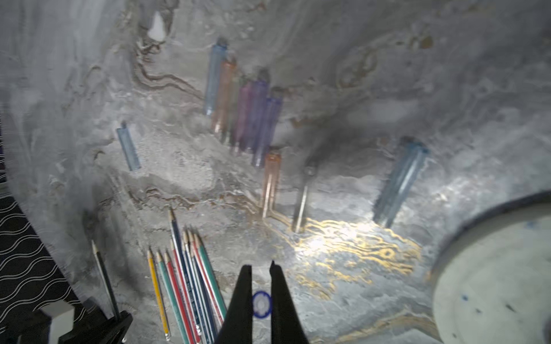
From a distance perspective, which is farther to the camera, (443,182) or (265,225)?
(265,225)

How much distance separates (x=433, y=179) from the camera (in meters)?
0.103

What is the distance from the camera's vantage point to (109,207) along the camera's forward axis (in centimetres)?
30.0

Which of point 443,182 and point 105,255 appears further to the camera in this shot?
point 105,255

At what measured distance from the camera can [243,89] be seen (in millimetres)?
139

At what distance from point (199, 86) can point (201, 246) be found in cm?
15.6

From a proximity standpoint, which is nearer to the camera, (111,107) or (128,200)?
(111,107)

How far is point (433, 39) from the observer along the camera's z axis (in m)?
0.088

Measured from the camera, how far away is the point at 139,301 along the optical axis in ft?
1.152

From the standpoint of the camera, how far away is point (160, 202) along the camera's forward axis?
231 millimetres

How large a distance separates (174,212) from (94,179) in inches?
6.93

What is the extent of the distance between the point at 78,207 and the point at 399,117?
507mm

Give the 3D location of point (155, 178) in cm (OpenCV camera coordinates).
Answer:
(-12.7, 1.1, 22.1)

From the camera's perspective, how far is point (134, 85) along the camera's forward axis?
19.3 centimetres

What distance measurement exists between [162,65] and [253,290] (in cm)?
21.6

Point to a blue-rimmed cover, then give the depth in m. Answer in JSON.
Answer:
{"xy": [261, 302], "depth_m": 0.191}

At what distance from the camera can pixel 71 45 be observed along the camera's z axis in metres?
0.224

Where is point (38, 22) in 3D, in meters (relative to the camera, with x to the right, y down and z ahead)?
(-0.289, -0.172, 0.242)
